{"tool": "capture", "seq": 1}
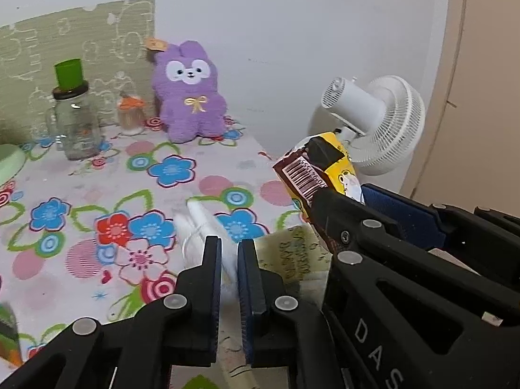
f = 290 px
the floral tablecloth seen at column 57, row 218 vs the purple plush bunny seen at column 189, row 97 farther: The purple plush bunny.
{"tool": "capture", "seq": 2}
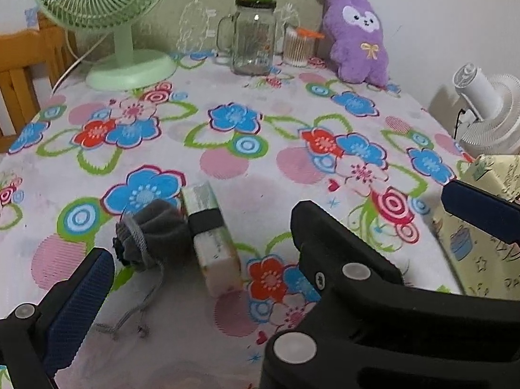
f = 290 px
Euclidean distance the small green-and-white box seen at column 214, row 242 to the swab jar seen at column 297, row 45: 489 mm.
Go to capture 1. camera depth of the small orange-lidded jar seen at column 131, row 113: 567 mm.
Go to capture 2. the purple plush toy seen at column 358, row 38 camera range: 491 mm.
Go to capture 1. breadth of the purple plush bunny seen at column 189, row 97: 122 mm.
